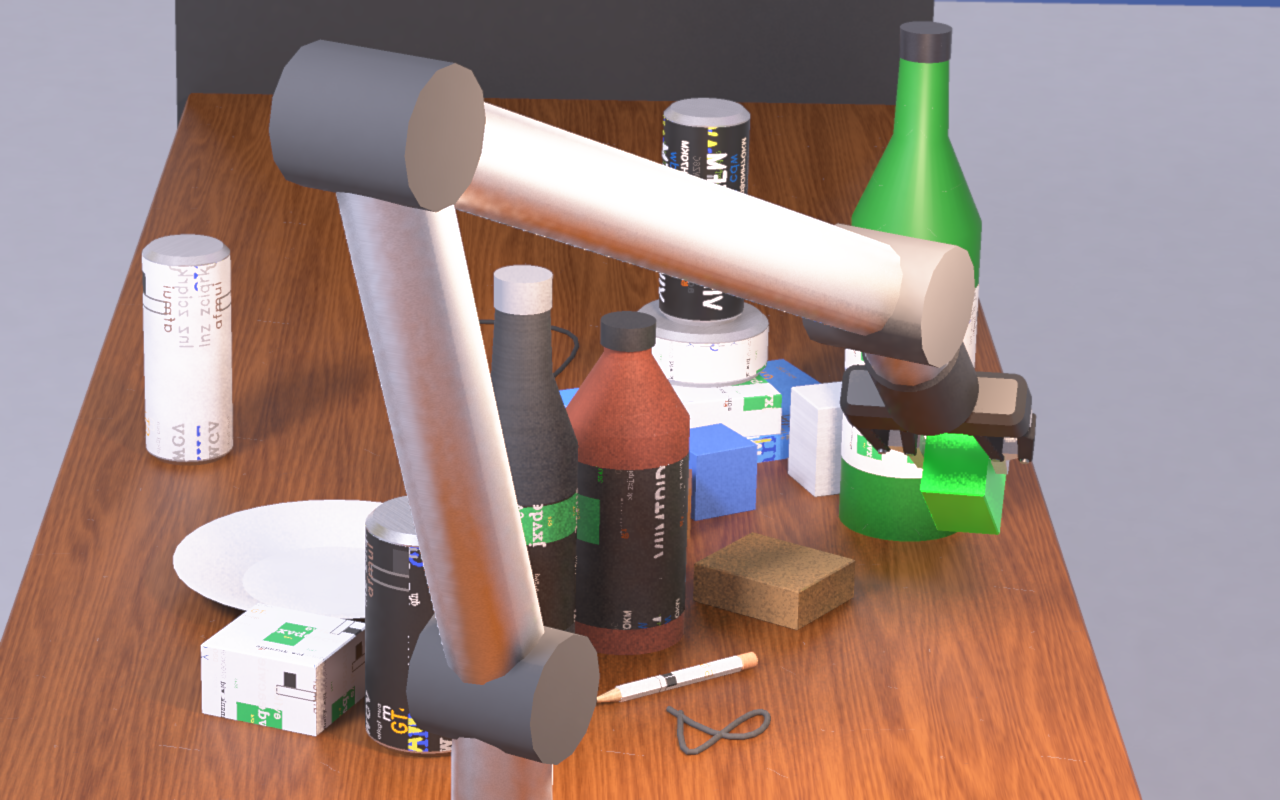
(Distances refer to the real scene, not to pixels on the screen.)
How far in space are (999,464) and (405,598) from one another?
0.33 metres

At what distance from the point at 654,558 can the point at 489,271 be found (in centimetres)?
68.3

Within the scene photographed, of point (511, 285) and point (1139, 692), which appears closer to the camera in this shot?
point (511, 285)

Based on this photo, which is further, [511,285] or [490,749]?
[511,285]

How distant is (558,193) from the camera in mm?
1561

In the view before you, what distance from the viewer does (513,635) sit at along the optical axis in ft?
5.34

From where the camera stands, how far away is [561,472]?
199.4 centimetres

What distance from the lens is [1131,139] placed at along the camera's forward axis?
19.406ft

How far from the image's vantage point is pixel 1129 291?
5.20 meters

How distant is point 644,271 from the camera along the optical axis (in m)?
2.74

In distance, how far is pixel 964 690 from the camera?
2.06 metres

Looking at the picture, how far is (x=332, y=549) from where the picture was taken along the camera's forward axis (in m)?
2.22

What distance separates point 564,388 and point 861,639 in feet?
1.44

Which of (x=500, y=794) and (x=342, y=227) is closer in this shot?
(x=500, y=794)

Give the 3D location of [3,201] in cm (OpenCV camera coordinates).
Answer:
(-90.5, -28.2, 547.5)

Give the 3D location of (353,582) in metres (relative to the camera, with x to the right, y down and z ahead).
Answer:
(-0.162, 0.103, 2.177)

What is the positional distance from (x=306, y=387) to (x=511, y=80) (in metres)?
0.73
